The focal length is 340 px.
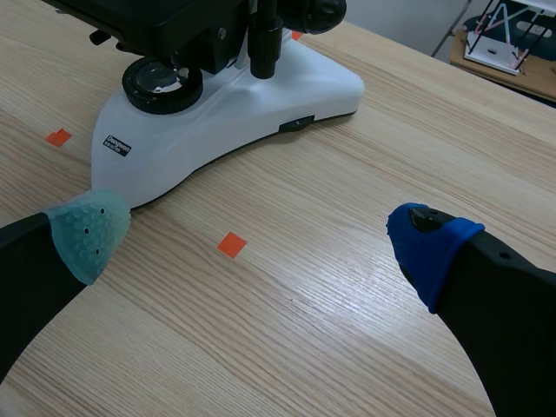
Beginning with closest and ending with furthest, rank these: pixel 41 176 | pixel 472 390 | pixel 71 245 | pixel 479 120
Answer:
pixel 71 245 < pixel 472 390 < pixel 41 176 < pixel 479 120

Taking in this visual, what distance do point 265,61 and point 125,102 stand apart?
0.396ft

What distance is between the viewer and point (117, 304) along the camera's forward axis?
266mm

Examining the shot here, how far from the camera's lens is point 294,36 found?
467 millimetres

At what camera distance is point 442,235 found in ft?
0.29

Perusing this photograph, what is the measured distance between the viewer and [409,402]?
0.829ft

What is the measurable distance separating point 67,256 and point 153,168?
7.88 inches

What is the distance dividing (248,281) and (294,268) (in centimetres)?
4.1

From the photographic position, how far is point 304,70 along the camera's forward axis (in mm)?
349

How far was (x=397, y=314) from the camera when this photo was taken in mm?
287

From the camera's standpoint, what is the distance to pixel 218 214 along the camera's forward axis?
31.7 cm

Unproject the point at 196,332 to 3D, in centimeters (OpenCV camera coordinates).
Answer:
(-6.7, 9.7, 26.2)

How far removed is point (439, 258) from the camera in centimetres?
9.2

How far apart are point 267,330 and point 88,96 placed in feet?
1.05

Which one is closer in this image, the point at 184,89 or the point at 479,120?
the point at 184,89

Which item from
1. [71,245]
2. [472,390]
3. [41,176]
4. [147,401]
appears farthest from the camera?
[41,176]

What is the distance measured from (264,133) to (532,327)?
1.008 ft

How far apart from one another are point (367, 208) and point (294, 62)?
0.17m

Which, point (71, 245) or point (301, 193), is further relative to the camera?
point (301, 193)

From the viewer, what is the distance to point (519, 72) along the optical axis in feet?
3.17

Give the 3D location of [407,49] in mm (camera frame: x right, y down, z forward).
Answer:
(179, -226, 486)

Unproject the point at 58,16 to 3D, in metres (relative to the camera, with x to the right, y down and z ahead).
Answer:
(-0.296, -0.250, 0.441)

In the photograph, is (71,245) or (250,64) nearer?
(71,245)
